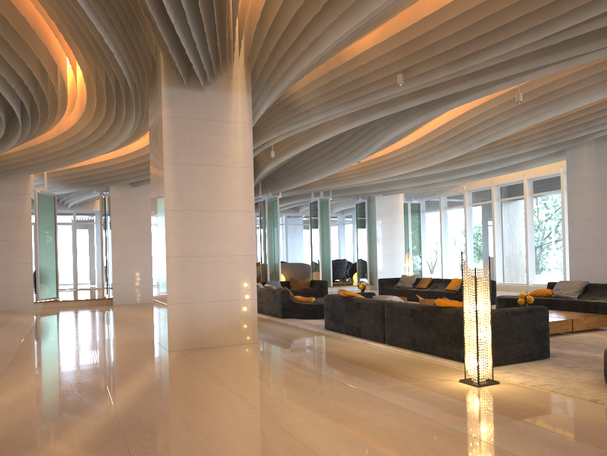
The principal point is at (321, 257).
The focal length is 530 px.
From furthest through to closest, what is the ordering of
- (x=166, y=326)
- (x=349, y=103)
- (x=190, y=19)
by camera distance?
(x=349, y=103)
(x=166, y=326)
(x=190, y=19)

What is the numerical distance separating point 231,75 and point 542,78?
16.0 feet

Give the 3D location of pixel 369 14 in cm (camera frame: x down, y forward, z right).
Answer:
(-247, 533, 49)

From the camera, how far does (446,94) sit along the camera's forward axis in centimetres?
766

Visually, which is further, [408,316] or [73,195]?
[73,195]

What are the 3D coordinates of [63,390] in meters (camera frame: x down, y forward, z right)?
(1.24, 4.91, -2.41)

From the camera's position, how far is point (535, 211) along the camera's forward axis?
1624 cm

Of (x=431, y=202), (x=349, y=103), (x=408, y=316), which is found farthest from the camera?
(x=431, y=202)

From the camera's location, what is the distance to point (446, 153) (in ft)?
40.8

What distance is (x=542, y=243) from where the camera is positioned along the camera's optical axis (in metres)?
16.0

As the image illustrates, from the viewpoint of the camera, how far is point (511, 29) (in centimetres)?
584

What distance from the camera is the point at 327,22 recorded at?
5467 mm

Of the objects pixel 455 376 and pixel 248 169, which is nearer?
pixel 455 376

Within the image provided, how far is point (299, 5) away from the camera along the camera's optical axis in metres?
5.40

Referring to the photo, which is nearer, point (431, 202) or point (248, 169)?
point (248, 169)

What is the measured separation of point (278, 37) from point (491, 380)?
442 centimetres

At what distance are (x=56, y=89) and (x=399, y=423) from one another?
740 centimetres

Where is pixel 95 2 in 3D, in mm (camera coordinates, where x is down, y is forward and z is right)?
(-2429, 5001, -2150)

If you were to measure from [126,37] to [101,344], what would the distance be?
4324mm

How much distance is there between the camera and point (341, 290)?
8.43 meters

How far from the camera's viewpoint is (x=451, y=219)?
1982 centimetres

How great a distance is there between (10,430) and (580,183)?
11.7 meters

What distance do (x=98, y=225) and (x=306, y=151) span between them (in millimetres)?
12610
